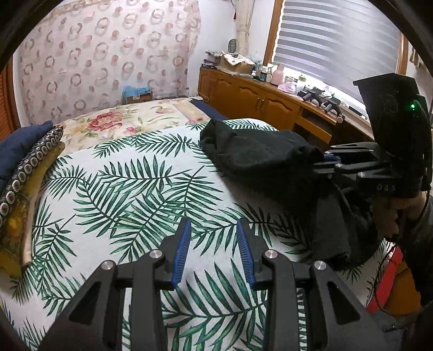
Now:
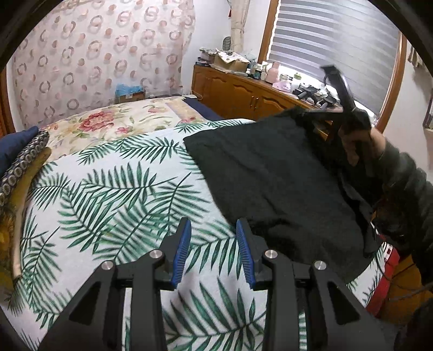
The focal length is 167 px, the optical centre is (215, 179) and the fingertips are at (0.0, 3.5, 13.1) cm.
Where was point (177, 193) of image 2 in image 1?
[192, 183]
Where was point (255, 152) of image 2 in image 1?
[265, 148]
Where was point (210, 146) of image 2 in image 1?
[222, 142]
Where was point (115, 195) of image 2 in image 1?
[132, 185]
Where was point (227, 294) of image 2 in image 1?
[240, 274]
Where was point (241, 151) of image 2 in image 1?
[252, 146]
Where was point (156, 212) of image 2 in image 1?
[172, 199]
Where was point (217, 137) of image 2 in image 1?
[229, 133]
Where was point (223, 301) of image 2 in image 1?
[236, 282]
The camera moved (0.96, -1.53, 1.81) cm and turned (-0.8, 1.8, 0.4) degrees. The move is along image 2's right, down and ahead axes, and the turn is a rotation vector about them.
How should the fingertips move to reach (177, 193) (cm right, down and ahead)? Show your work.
In image 1: (192, 183)
Lens distortion: small
With the camera's turn undone = (192, 183) rotated by (0.8, -1.8, -0.4) degrees = (187, 181)
Disparity in y = 181 - 193 = -12 px
Pixels from centre = 181 - 179 = 2 px
Depth = (focal length · move down - pixels from centre · move ahead) / disparity = (167 · (-1.53) - 2 · 1.81) / (-12) = (-255.51 - 3.62) / (-12) = -259.13 / (-12) = 21.6 cm
Right of the camera = (x - centre x) · depth / focal length = (177 - 215) · 21.6 / 167 = -4.9 cm
Down from the camera = (y - centre y) · depth / focal length = (193 - 179) · 21.6 / 167 = 1.8 cm
From the fingertips = (right, down, depth) - fingertips = (-4.9, 1.8, 21.6) - (0.0, 3.5, 13.1) = (-4.9, -1.7, 8.5) cm
Would the fingertips close on that exact spot? no
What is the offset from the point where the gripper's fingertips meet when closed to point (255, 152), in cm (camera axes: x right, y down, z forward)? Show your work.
In image 1: (265, 148)
Lens distortion: small
With the camera's turn undone = (265, 148) rotated by (0.8, -1.8, -0.4) degrees = (259, 146)
Disparity in y = 146 - 152 = -6 px, too small to triangulate
Depth ≈ 28.3 cm
Right of the camera ≈ 7.1 cm
Down from the camera ≈ -4.8 cm
From the fingertips = (right, down, depth) - fingertips = (7.1, -4.8, 28.3) - (0.0, 3.5, 13.1) = (7.1, -8.3, 15.2) cm
Would the fingertips close on that exact spot? no
